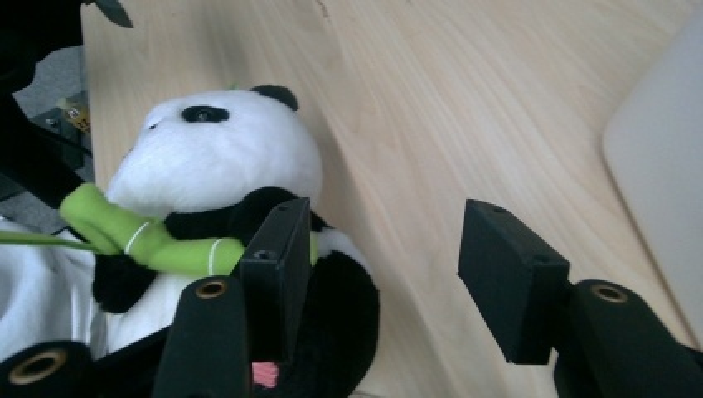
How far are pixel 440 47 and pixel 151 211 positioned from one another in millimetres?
279

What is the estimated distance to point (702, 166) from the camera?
180 mm

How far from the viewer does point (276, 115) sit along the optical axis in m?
0.219

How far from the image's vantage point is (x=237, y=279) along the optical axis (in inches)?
2.78

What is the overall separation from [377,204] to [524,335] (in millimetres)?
208

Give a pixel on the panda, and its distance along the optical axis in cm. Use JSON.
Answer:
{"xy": [223, 232], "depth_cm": 17.9}

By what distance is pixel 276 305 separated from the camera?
0.235ft

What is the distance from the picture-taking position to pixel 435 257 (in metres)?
0.255

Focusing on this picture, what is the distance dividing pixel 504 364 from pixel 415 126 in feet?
0.611

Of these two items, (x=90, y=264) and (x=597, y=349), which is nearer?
(x=597, y=349)

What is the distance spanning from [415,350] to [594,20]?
324 mm

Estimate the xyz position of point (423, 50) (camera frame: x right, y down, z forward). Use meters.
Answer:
(0.068, -0.139, 0.333)

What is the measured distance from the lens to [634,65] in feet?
0.964

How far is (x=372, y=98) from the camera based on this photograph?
0.320 m

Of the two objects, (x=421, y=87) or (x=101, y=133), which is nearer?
(x=421, y=87)

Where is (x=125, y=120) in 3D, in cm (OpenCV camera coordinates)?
(-22.3, -7.9, 35.4)

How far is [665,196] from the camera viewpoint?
0.206 metres

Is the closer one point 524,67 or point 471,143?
point 471,143
